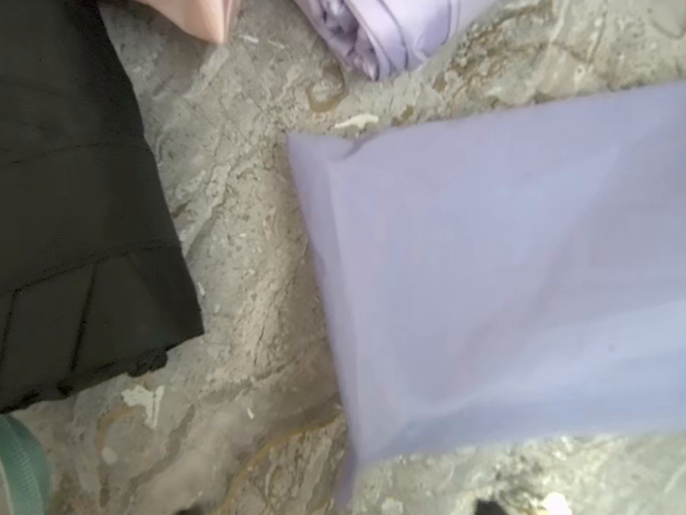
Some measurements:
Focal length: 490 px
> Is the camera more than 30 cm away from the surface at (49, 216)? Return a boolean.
false
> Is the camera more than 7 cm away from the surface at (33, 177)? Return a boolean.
true
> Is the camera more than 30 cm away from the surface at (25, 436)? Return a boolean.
false
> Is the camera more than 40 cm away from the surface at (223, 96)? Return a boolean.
false
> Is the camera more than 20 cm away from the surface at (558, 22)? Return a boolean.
false
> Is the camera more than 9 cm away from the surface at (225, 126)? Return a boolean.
true
